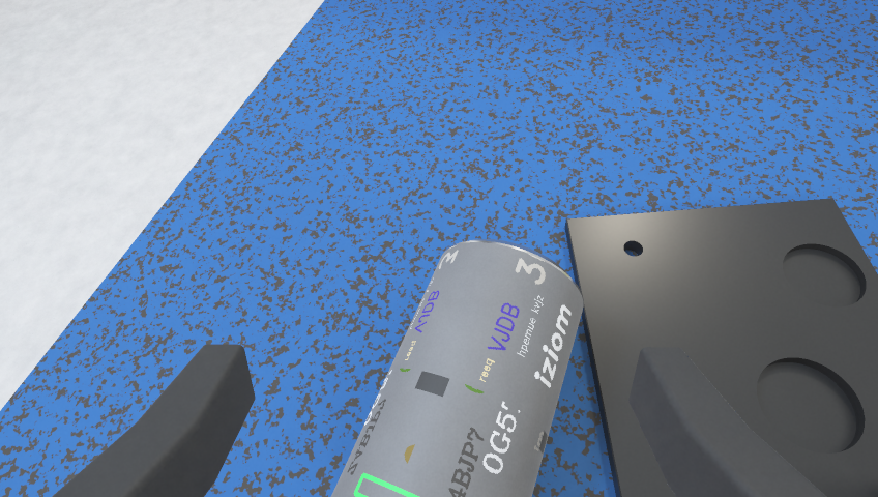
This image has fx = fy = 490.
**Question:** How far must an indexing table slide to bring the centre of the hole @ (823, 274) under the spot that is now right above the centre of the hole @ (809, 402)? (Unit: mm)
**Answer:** 66 millimetres.

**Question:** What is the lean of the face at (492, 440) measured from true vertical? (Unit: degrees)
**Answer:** 60°.

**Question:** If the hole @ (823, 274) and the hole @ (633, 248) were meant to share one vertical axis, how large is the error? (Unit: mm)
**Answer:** 85 millimetres.

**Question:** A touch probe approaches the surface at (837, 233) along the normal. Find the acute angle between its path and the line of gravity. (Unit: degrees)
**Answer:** 0°.

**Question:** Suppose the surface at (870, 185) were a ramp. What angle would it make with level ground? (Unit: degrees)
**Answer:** 0°.

